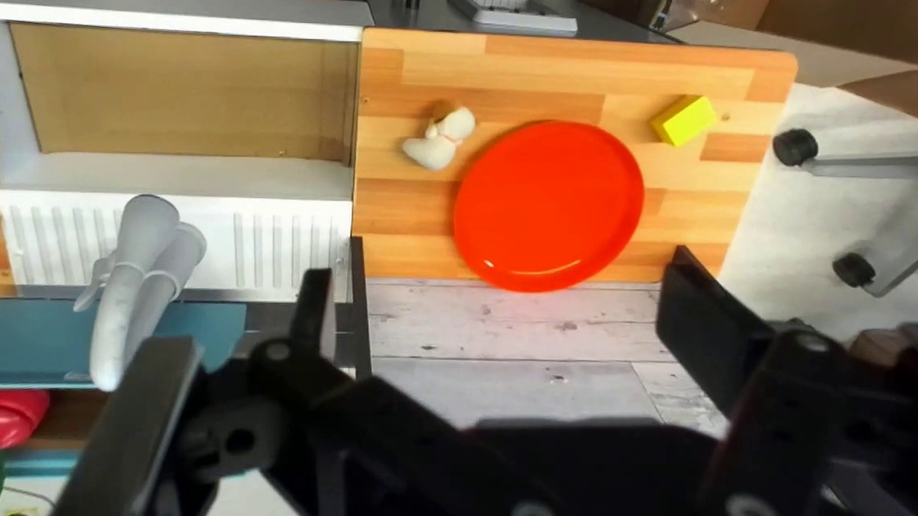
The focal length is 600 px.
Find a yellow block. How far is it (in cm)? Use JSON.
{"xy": [684, 120], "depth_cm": 55.0}
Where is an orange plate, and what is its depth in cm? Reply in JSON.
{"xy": [548, 205], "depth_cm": 59.1}
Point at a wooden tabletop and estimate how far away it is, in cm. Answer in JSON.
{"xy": [742, 82], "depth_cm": 55.5}
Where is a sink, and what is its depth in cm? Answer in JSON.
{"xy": [193, 172], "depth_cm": 62.1}
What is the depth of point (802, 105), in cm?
115.6
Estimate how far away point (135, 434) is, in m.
0.09
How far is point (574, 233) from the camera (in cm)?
60.8
